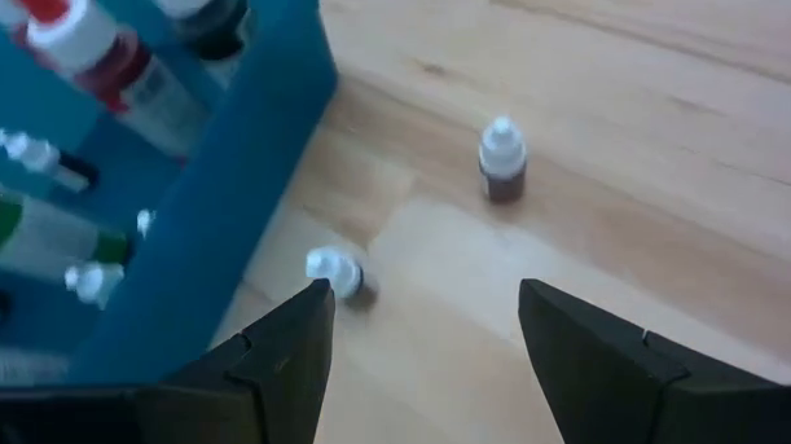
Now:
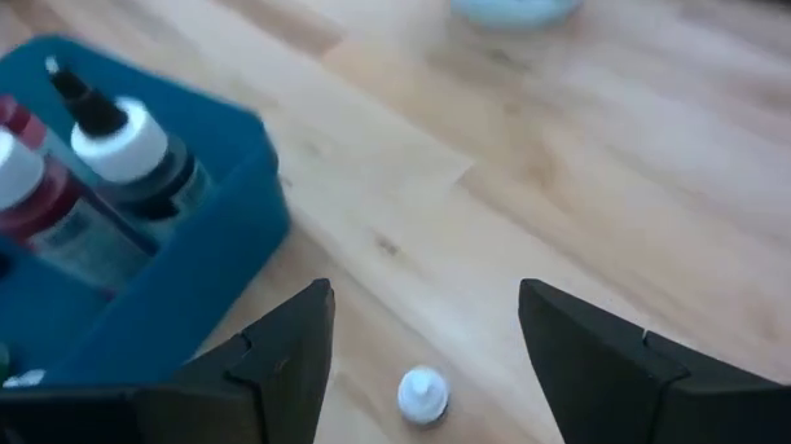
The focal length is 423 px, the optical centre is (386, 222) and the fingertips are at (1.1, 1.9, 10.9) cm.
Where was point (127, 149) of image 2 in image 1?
out of view
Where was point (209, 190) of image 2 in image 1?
[261, 31]
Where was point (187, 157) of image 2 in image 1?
out of view
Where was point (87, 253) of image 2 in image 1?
[169, 111]
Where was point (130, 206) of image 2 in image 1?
[197, 46]
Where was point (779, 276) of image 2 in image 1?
out of view
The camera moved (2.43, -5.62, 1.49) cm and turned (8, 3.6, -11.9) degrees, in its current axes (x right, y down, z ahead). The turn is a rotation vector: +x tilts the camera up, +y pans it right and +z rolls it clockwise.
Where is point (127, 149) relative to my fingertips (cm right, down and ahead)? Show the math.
In image 1: out of view, so can't triangulate
Depth ≈ 14.2 cm
Right of the camera = (x − centre x) × depth ÷ focal length = (127 − 386) × 14.2 ÷ 423 = -8.7 cm
Down from the camera = (y − centre y) × depth ÷ focal length = (149 − 222) × 14.2 ÷ 423 = -2.5 cm
From the fingertips = (right, down, depth) − fingertips = (-8.7, -2.5, 14.2) − (1.1, 1.9, 10.9) = (-9.8, -4.4, 3.3) cm
Between the fingers? no
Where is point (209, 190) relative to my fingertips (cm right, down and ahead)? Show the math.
In image 1: (261, 31)
Lens distortion: small
With the camera's turn undone = (261, 31) rotated by (-8, -3.6, 11.9) degrees = (274, 72)
Shift in y = 72 − 190 = -118 px
Pixels from centre = 72 − 222 = -150 px
Depth = (focal length × move down − pixels from centre × move ahead) ÷ shift = (423 × (-5.62) − (-150) × 1.49) ÷ (-118) = (-2377.26 − (-223.5)) ÷ (-118) = -2153.76 ÷ (-118) = 18.3 cm
Right of the camera = (x − centre x) × depth ÷ focal length = (209 − 386) × 18.3 ÷ 423 = -7.7 cm
Down from the camera = (y − centre y) × depth ÷ focal length = (190 − 222) × 18.3 ÷ 423 = -1.4 cm
From the fingertips = (right, down, depth) − fingertips = (-7.7, -1.4, 18.3) − (1.1, 1.9, 10.9) = (-8.8, -3.3, 7.4) cm
Between the fingers? no
